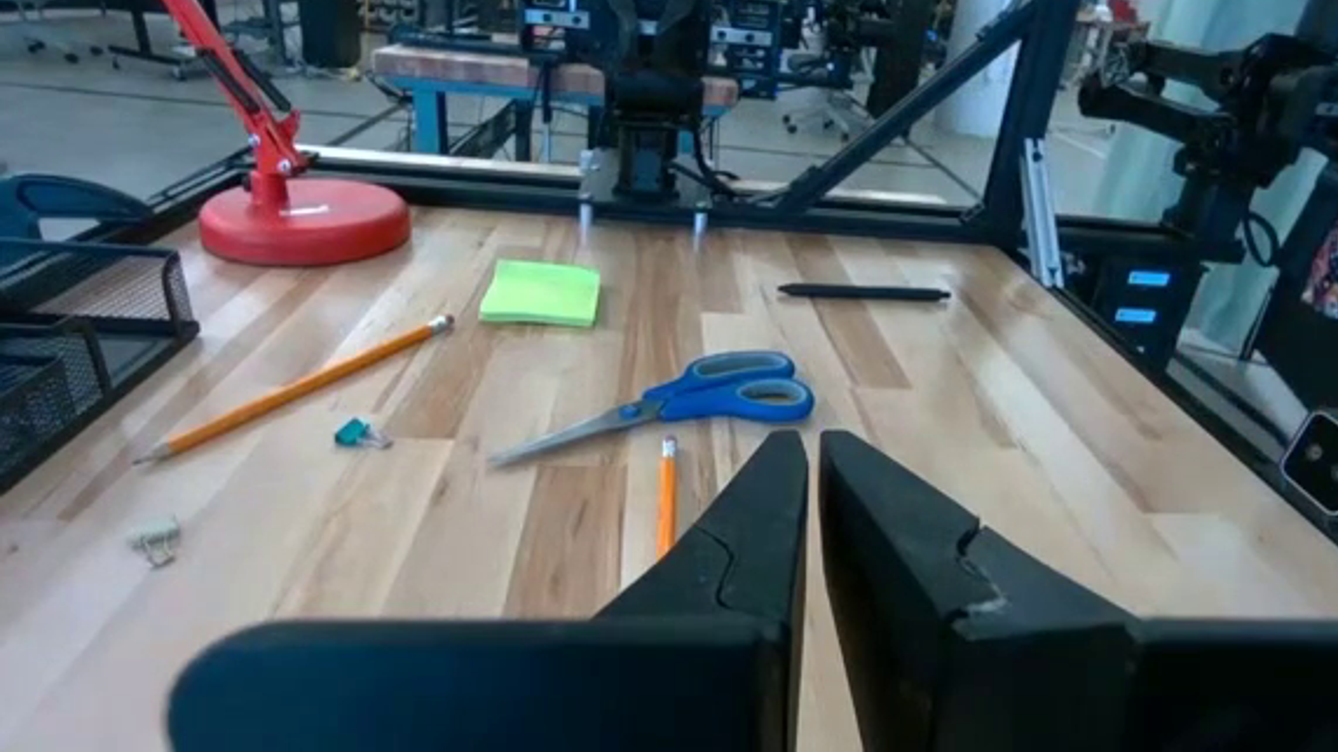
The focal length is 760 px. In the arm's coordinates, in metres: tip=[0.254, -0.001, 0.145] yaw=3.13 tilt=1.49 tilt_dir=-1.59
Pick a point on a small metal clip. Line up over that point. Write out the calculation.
Small metal clip: pixel (155, 542)
Where the gripper would land: below the image
Gap right in the image ≈ -0.235 m
Gap up in the image ≈ 0.146 m
Image right, in the arm's axes = (cos(yaw), sin(yaw)) = (cos(3.13), sin(3.13)) = (-1.000, 0.012)
Image up, in the arm's axes = (-sin(yaw), cos(yaw)) = (-0.012, -1.000)
Move = gap right · image right + gap up · image up = -0.235 · (-1.000, 0.012) + 0.146 · (-0.012, -1.000) = (0.233, -0.149) m
Target = tip + move = (0.254, -0.001) + (0.233, -0.149) = (0.487, -0.150) m
Length of the move = √(0.233² + (-0.149)²) = 0.277 m
Already lined up (within 0.02 m)? 0.277 ≥ 0.02, so no
